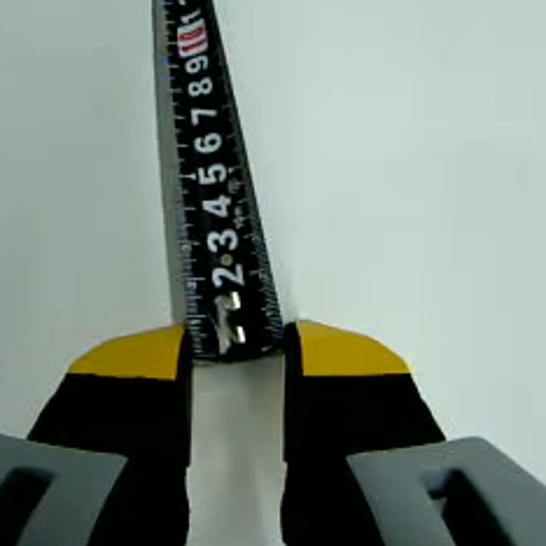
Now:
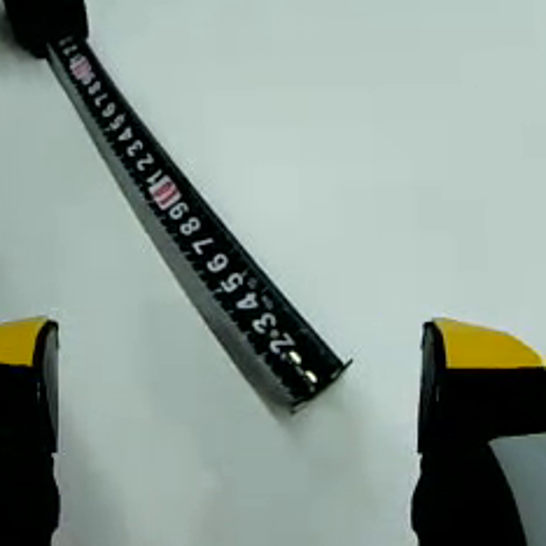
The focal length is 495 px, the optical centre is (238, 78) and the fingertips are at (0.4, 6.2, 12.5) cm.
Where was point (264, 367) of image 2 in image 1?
[192, 297]
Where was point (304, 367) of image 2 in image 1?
[237, 319]
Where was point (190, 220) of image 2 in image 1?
[203, 80]
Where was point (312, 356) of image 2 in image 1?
[252, 309]
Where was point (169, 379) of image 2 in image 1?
[93, 252]
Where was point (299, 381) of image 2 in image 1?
[216, 336]
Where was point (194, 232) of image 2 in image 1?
[201, 95]
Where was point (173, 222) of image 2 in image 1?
[184, 76]
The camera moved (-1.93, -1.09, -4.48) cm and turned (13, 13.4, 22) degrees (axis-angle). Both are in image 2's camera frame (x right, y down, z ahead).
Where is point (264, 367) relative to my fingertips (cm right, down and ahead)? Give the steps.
Same point in image 1: (192, 297)
Lens distortion: too large to triangulate
Depth ≈ 14.9 cm
Right of the camera ≈ 0.9 cm
Down from the camera ≈ 9.9 cm
Offset = (right, down, depth) - fingertips = (0.9, 9.9, 14.9) - (0.4, 6.2, 12.5) = (0.5, 3.7, 2.4) cm
Would closing now pinch that exact spot? no
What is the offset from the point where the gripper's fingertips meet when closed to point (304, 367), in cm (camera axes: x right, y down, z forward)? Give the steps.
Same point in image 1: (237, 319)
Lens distortion: too large to triangulate
Depth ≈ 14.4 cm
Right of the camera ≈ 2.2 cm
Down from the camera ≈ 9.6 cm
Offset = (right, down, depth) - fingertips = (2.2, 9.6, 14.4) - (0.4, 6.2, 12.5) = (1.8, 3.4, 1.9) cm
Would closing now pinch that exact spot? no
